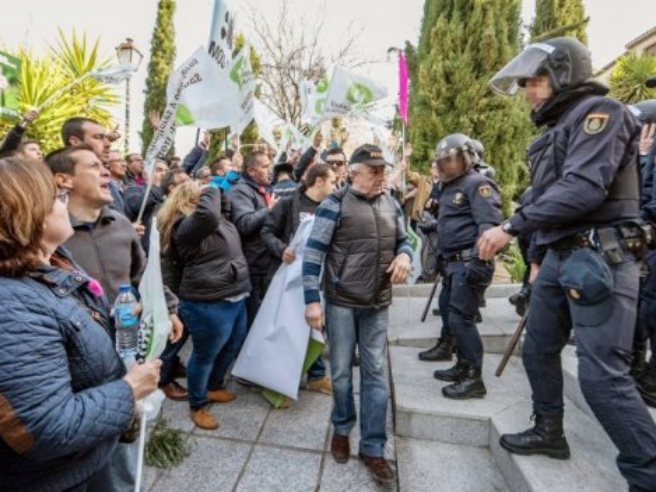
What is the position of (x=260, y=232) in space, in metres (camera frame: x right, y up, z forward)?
(-0.62, 0.12, 4.12)

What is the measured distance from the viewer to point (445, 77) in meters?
9.42

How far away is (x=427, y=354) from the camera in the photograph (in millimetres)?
4368

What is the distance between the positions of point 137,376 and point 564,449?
2.33 m

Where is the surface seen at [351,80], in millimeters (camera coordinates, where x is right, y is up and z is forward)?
(339, 2372, 6443)

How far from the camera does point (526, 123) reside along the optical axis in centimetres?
957

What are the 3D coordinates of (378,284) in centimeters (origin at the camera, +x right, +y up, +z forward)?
(32, -24, 286)

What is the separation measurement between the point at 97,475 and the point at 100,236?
120cm

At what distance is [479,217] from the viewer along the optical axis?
3.57 m

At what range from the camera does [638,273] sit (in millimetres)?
2150

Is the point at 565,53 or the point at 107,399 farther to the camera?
the point at 565,53

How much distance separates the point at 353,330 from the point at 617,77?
56.2 ft

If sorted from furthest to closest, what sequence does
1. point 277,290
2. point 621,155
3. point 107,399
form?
point 277,290 > point 621,155 > point 107,399

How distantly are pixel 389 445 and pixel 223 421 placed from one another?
4.29 ft

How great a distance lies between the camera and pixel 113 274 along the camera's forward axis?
2.39 metres

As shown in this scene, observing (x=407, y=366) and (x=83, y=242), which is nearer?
(x=83, y=242)

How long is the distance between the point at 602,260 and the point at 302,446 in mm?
2283

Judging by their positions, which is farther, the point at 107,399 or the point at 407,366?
the point at 407,366

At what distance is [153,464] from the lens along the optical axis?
2959 millimetres

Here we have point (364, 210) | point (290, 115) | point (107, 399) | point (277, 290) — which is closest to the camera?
point (107, 399)

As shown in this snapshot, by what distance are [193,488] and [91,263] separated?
4.98 ft

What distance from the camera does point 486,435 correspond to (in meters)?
3.09

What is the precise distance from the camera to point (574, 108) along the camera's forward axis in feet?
7.42
